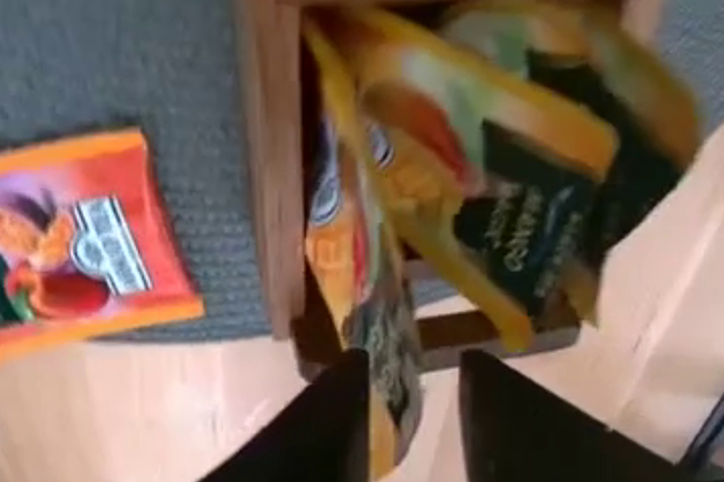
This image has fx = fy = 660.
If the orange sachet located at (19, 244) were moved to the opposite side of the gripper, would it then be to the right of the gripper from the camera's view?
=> yes
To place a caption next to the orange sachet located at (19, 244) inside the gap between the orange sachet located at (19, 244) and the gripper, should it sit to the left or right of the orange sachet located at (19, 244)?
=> right
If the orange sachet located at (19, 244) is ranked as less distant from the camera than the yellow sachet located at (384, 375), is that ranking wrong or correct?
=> wrong
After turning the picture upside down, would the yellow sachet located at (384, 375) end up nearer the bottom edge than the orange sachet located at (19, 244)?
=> no
